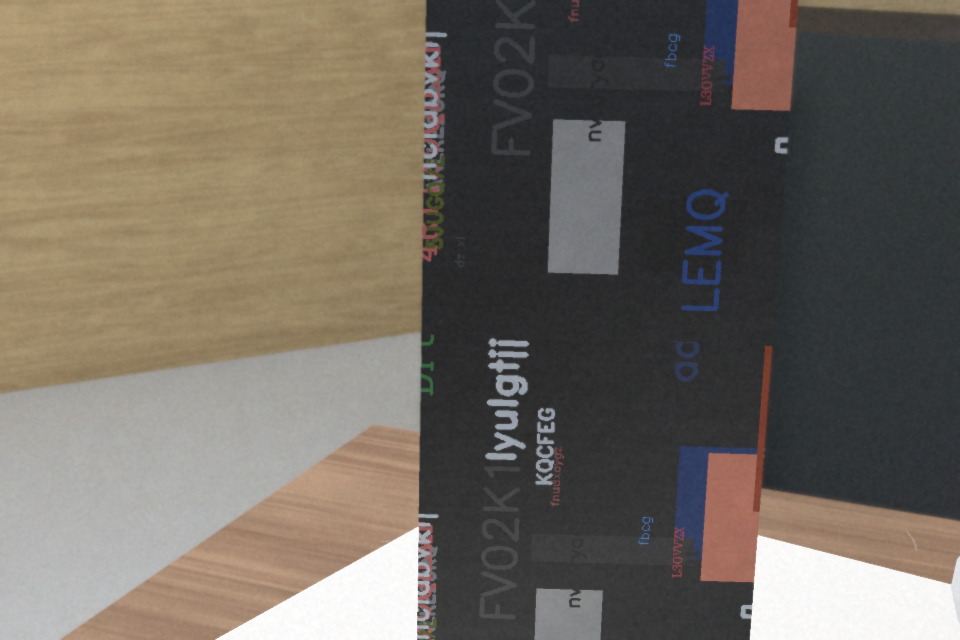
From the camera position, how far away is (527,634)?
0.339 metres

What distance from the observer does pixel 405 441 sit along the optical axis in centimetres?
58.3

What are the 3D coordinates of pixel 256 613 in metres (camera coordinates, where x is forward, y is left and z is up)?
(0.449, 0.061, -0.081)

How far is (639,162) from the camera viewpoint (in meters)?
0.311

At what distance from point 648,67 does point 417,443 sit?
0.966 ft

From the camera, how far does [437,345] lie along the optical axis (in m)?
0.322

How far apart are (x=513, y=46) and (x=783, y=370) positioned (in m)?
2.129

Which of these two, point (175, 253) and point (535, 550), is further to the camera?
point (175, 253)

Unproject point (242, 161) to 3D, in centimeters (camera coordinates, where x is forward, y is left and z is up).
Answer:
(305.5, 44.4, 29.6)

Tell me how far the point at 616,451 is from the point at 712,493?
2.1cm

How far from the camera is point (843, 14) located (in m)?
2.547

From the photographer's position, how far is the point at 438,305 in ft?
1.049

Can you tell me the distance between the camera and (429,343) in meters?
0.322

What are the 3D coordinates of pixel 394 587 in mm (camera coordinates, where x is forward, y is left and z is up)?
(466, 24, -76)

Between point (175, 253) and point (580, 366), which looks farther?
point (175, 253)

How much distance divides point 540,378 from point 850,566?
0.659 feet

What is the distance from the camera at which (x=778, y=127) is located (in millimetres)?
309

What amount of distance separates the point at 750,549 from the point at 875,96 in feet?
6.561

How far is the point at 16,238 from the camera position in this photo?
2.866 m

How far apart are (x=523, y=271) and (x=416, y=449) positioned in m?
0.265
